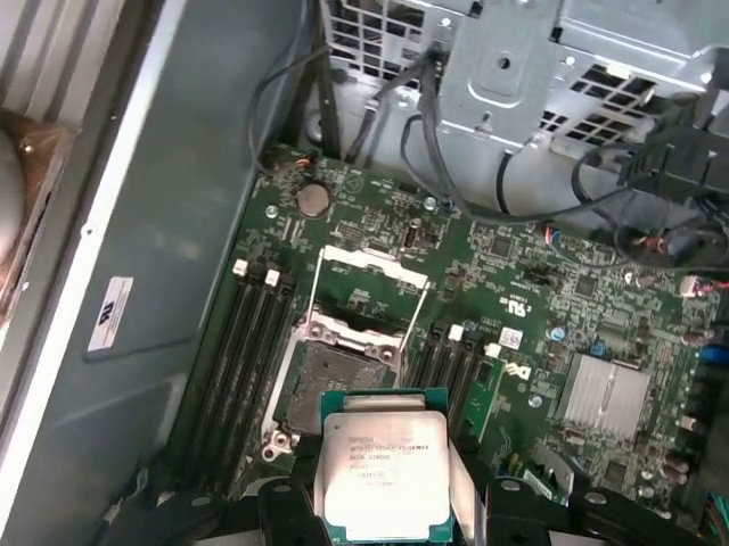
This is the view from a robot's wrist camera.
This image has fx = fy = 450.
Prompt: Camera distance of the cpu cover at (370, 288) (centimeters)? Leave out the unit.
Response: 28.7

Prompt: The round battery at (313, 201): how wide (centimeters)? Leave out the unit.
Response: 2.1

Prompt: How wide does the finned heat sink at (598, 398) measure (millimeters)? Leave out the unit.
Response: 48

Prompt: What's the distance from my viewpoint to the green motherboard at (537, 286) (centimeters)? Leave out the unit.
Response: 28.5

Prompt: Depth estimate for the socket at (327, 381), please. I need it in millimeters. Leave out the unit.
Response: 281

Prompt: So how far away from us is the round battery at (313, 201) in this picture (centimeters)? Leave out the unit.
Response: 28.3

